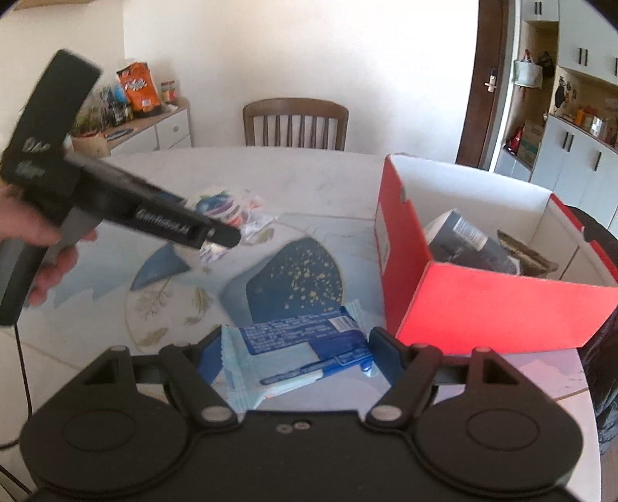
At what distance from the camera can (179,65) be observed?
3.349 feet

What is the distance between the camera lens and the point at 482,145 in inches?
103.09

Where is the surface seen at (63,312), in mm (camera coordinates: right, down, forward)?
(-292, 61, 256)

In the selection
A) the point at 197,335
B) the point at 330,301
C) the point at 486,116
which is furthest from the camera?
the point at 486,116

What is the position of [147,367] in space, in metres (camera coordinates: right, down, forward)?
(-0.050, 0.034, 0.078)

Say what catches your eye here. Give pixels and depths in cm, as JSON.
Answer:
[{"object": "wooden chair", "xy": [296, 107], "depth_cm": 112.2}, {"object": "open red cardboard box", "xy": [482, 309], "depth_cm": 19.5}, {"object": "blueberry packet", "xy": [219, 204], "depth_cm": 23.3}, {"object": "blue patterned mat", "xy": [293, 278], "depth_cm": 31.8}]

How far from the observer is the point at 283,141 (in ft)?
4.10

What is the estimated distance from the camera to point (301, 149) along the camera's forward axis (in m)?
0.64

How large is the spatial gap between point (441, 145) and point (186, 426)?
1.46m

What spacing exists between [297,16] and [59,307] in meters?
1.28

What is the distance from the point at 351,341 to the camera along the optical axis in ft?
0.43

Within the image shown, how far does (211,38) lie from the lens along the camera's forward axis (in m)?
0.94

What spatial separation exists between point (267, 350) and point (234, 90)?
52.39 inches

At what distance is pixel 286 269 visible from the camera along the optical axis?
33.0 centimetres

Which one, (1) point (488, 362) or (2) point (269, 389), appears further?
(2) point (269, 389)

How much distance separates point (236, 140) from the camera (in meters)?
1.28

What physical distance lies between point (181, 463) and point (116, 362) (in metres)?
0.05

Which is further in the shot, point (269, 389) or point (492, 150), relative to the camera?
point (492, 150)
